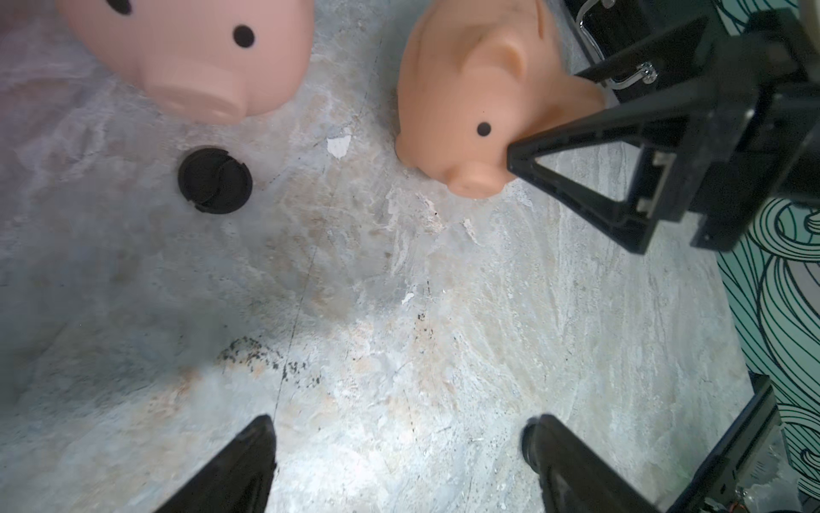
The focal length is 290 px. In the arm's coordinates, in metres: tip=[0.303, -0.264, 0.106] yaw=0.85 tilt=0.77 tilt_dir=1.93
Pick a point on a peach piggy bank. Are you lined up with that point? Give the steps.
Peach piggy bank: at (218, 57)
Spot straight below the gripper: (339, 374)
Gap right in the picture ≈ -0.069 m
Gap up in the picture ≈ 0.127 m
Picture right, in the arm's axes = (cos(yaw), sin(yaw)) = (cos(0.85), sin(0.85)) = (0.660, 0.751)
Picture up, in the arm's axes = (-sin(yaw), cos(yaw)) = (-0.751, 0.660)
Move = gap right · picture right + gap up · picture up = -0.069 · (0.660, 0.751) + 0.127 · (-0.751, 0.660) = (-0.141, 0.032) m
Goal = tip + move = (0.303, -0.264) + (-0.141, 0.032) = (0.162, -0.232) m
Distance to move = √((-0.141)² + 0.032²) = 0.145 m
Lined up (within 0.02 m)? 0.145 ≥ 0.02, so no
